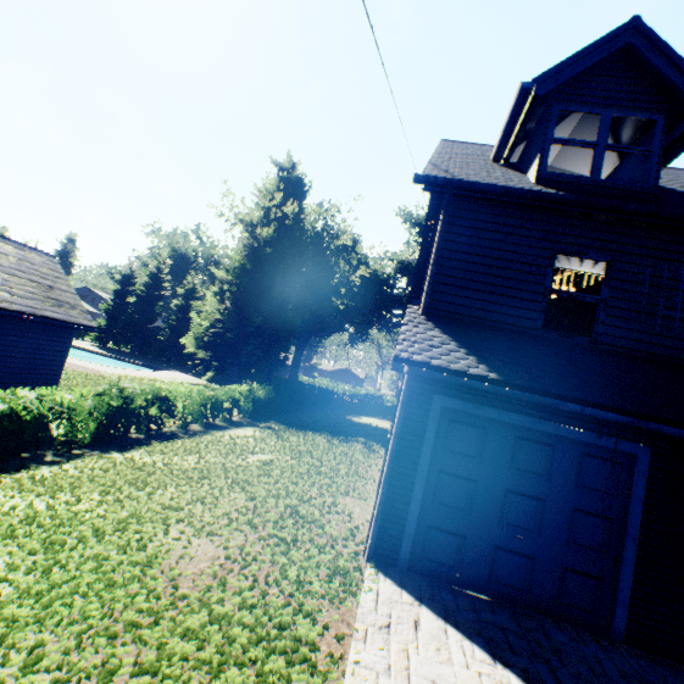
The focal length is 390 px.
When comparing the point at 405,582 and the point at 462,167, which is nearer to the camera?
the point at 405,582

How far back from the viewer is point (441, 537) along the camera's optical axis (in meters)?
6.81

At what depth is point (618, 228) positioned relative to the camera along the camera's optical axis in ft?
22.7

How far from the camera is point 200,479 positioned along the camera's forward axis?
9369 mm

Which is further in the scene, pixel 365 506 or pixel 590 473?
pixel 365 506

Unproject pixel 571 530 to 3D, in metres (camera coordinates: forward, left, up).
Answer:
(6.54, -3.72, -3.06)

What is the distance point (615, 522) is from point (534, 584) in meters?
1.64

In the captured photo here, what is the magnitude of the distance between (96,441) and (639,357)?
1406cm

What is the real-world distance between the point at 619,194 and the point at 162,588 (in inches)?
384

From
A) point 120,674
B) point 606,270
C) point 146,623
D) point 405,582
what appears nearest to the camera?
point 120,674

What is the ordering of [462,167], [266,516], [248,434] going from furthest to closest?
[248,434]
[462,167]
[266,516]

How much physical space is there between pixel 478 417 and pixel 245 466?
7.10 meters

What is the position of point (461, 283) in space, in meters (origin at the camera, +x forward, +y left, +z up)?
(7.21, -2.20, 1.09)

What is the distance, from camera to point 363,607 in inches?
212

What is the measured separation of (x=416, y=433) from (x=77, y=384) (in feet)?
68.0

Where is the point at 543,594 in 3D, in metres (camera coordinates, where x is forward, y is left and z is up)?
(6.50, -3.23, -4.05)

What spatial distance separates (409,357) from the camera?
19.6 feet

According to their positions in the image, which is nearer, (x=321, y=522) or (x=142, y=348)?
(x=321, y=522)

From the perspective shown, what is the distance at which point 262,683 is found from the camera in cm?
361

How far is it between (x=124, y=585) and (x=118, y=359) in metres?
42.9

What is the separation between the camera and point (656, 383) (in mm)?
6013

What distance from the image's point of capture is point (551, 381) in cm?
581

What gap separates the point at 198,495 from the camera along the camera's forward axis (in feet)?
27.5
